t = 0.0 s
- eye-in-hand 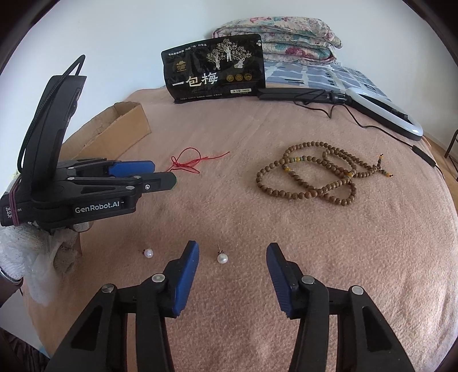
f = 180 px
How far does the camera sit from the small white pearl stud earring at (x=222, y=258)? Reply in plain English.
I'd say 13.5 centimetres.
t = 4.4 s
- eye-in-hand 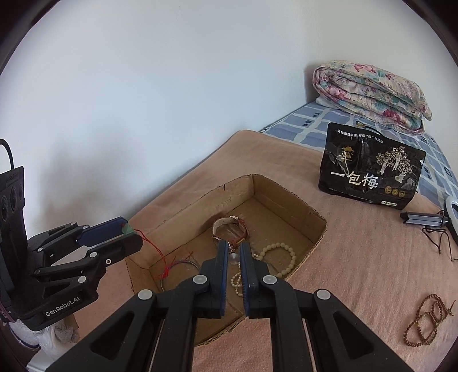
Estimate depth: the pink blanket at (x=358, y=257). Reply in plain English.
I'd estimate 22.3 centimetres.
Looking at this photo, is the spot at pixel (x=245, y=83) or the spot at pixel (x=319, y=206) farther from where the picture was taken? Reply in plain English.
It's the spot at pixel (x=245, y=83).
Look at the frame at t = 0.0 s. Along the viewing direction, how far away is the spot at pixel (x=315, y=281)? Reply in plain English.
7.2 centimetres.
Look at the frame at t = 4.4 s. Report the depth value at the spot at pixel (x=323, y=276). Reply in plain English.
Approximately 21.8 centimetres.
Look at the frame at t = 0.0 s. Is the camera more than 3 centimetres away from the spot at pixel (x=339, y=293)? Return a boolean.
true
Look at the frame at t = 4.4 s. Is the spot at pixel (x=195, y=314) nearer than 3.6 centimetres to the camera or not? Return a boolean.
false
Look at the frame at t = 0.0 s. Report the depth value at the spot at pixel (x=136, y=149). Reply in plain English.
Approximately 26.9 centimetres.
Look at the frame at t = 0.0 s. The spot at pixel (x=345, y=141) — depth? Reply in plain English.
21.8 centimetres.
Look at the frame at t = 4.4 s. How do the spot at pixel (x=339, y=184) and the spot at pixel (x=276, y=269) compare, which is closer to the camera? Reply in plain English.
That's the spot at pixel (x=276, y=269).
